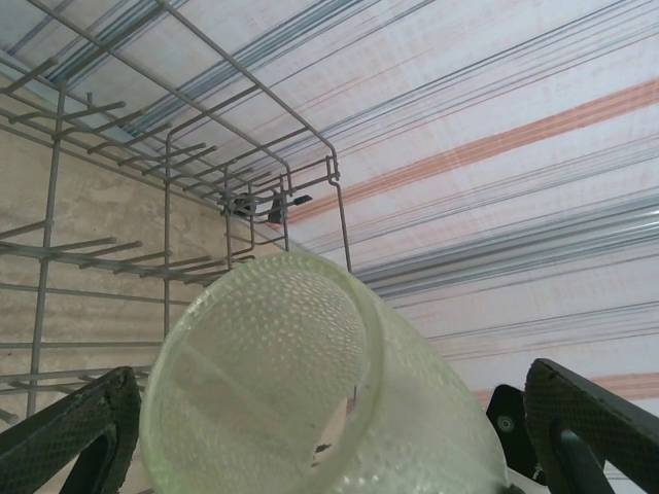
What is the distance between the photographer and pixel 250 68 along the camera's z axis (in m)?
0.397

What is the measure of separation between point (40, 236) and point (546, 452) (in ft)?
1.219

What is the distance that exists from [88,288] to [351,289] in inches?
13.00

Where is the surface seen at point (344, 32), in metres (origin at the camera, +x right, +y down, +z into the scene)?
(0.018, -0.195, 0.367)

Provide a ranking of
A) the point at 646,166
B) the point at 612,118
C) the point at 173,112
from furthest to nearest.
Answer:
the point at 646,166
the point at 612,118
the point at 173,112

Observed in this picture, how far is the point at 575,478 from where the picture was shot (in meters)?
0.075

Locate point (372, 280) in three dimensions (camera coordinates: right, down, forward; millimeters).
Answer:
(99, 76, 854)

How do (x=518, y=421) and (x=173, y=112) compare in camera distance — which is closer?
(x=518, y=421)

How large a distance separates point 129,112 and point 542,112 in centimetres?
46.6

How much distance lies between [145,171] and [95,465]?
1.312ft

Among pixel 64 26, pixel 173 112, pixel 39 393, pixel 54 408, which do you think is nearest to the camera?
pixel 54 408

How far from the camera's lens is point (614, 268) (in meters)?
0.662

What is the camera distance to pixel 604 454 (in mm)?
67

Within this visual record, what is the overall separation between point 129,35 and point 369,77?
23.0 cm

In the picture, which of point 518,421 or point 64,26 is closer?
point 518,421

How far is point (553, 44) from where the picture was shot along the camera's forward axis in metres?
0.386

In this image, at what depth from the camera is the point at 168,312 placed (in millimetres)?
410

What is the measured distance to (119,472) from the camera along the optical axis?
0.285 ft

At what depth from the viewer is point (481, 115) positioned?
0.467 m

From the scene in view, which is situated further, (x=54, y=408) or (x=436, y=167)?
(x=436, y=167)

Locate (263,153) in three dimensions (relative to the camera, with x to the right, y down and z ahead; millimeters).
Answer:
(-79, -114, 506)

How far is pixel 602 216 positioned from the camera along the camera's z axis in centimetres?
66.3

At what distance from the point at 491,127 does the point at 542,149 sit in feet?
0.302
